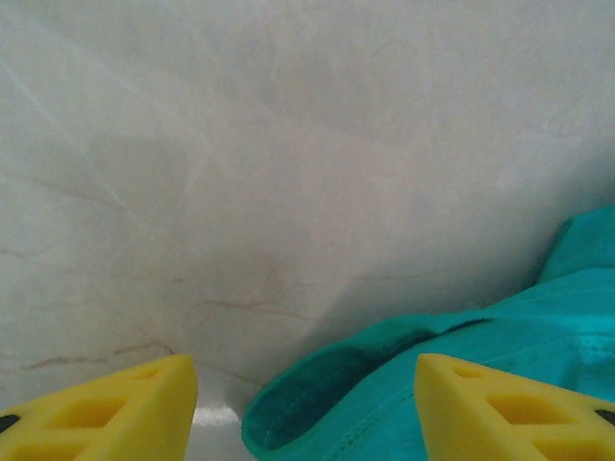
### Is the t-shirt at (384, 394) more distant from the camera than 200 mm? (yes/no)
no

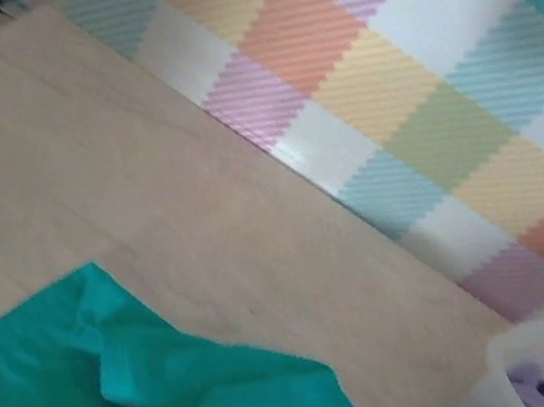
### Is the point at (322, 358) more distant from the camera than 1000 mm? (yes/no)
no

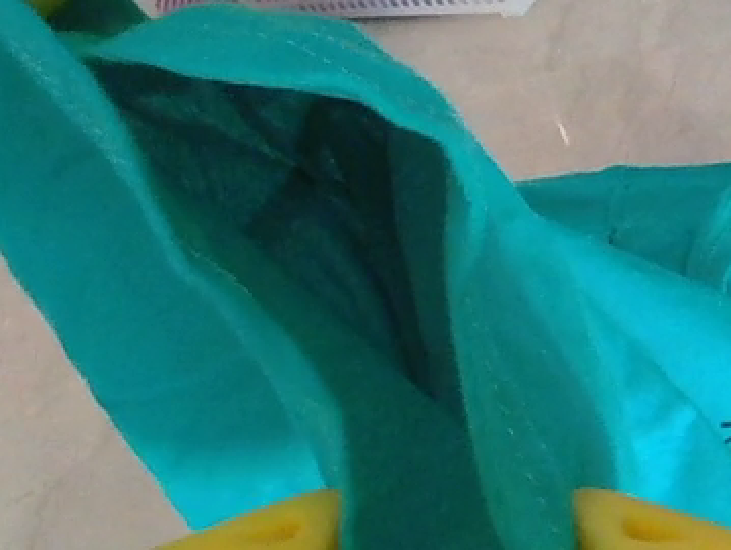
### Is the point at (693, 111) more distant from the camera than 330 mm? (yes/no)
yes

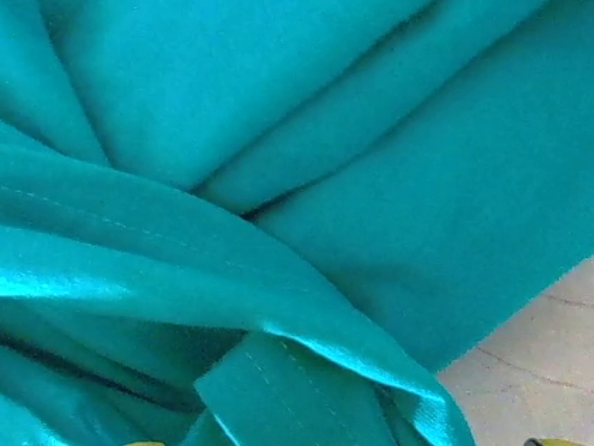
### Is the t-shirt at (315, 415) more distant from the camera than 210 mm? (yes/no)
no

